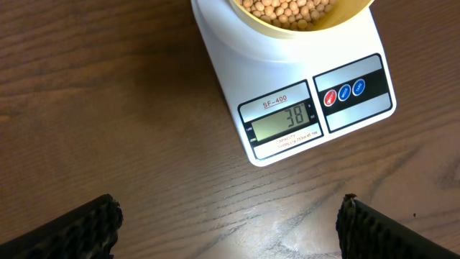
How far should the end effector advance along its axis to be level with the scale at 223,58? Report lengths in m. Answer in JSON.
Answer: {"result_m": 0.140}
